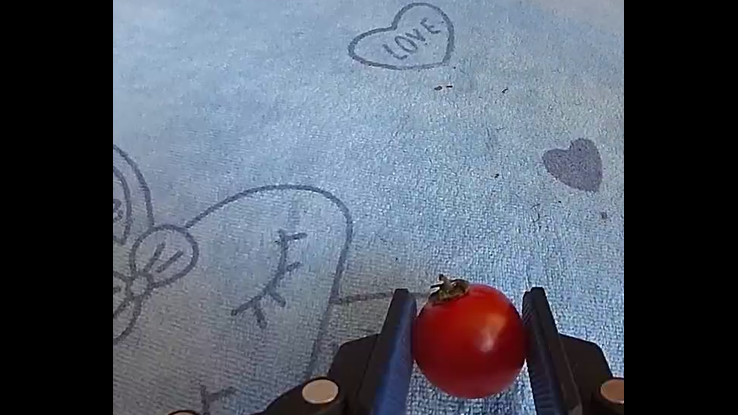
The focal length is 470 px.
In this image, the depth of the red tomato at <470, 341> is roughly 10.5 cm.
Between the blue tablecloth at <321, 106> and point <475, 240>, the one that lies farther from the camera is the blue tablecloth at <321, 106>.
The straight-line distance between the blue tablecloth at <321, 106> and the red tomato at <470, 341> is 14.8 cm.
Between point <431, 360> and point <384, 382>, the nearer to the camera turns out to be point <384, 382>.
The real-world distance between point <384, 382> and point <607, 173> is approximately 16.6 cm.
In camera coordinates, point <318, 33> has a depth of 26.5 cm.
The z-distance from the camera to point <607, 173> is 20.1 cm.
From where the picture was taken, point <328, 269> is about 16.2 cm away.
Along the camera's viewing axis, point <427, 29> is 27.5 cm out.
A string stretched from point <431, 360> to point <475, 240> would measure 7.1 cm.
